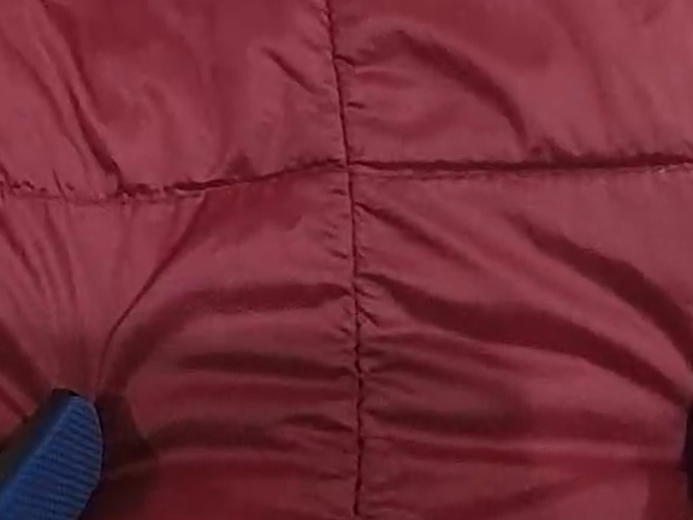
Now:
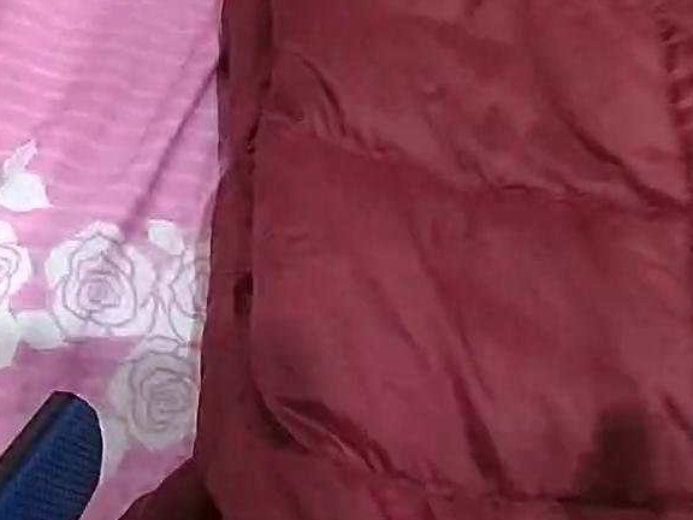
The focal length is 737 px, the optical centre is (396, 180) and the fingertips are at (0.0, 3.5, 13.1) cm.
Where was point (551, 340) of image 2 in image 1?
[168, 37]
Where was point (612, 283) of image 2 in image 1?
out of view
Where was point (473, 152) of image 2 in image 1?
out of view
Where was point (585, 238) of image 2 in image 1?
out of view
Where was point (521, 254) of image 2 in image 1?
out of view
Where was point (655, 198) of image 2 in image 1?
out of view
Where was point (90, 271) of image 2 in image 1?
out of view
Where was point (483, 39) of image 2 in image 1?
out of view
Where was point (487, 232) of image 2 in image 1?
out of view
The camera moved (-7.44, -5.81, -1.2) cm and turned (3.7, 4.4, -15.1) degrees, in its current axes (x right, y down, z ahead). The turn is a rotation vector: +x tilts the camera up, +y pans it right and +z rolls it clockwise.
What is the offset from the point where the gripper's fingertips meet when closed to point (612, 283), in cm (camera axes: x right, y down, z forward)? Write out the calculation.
Same point in image 1: out of view, so can't triangulate
Depth ~ 13.8 cm
Right of the camera ~ 4.2 cm
Down from the camera ~ 2.0 cm
From the fingertips = (right, down, depth) - fingertips = (4.2, 2.0, 13.8) - (0.0, 3.5, 13.1) = (4.2, -1.5, 0.7) cm
Would the fingertips close on that exact spot? maybe
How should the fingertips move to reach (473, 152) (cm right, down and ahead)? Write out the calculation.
Same point in image 1: out of view, so can't triangulate
Depth ~ 14.8 cm
Right of the camera = (x - centre x) * depth / focal length = (473 - 396) * 14.8 / 737 = 1.5 cm
Down from the camera = (y - centre y) * depth / focal length = (152 - 180) * 14.8 / 737 = -0.6 cm
From the fingertips = (right, down, depth) - fingertips = (1.5, -0.6, 14.8) - (0.0, 3.5, 13.1) = (1.5, -4.1, 1.7) cm
Would the fingertips close on that exact spot? no
